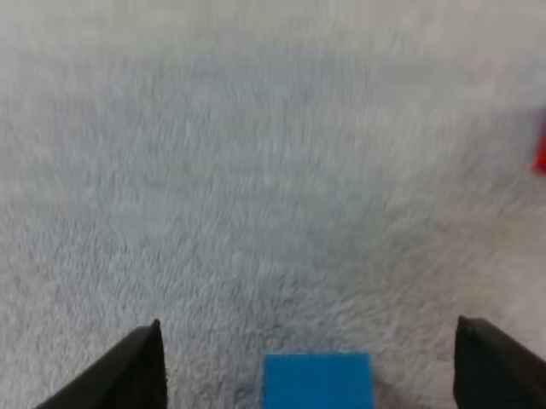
distance from camera to the point at (x=41, y=352)?
Answer: around 244 mm
How far away from the viewer does the blue cube seen at (x=317, y=380) sit?
Answer: around 183 mm
Now determine: the point at (x=299, y=209) or the point at (x=90, y=392), which is farther from the camera?
Answer: the point at (x=299, y=209)
How much distance separates the camera from the point at (x=118, y=40)?
Answer: around 315 mm
What is the depth value of the point at (x=73, y=152)?
Answer: around 286 mm
Find the distance between the point at (x=58, y=31) and the camera.
Answer: around 324 mm
Is the point at (x=190, y=313) more distant from the camera than 400 mm?
Answer: no
